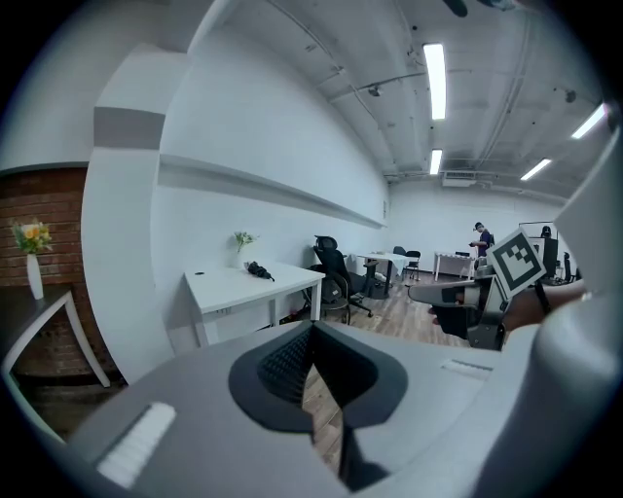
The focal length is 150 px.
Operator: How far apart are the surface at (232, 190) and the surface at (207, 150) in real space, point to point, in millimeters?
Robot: The distance is about 353 mm.
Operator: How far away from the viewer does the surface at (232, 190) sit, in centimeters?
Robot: 101.9 cm or so.
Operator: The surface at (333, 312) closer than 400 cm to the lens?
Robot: yes
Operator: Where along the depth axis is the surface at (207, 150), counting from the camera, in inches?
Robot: The surface at (207, 150) sits about 28.0 in away.
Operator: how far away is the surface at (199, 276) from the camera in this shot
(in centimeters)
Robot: About 76.9 cm.
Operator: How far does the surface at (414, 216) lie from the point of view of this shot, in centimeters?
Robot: That's 405.4 cm.
